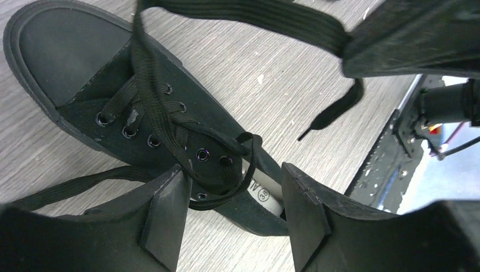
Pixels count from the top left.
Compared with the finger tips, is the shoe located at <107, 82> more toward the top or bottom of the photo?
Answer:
The shoe located at <107, 82> is closer to the top edge than the finger tips.
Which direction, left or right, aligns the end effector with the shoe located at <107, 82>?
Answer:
Should be left.
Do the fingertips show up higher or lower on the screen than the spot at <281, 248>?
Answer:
The fingertips are higher in the photo.
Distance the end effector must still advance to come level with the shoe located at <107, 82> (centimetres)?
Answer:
Around 3.7 cm forward.
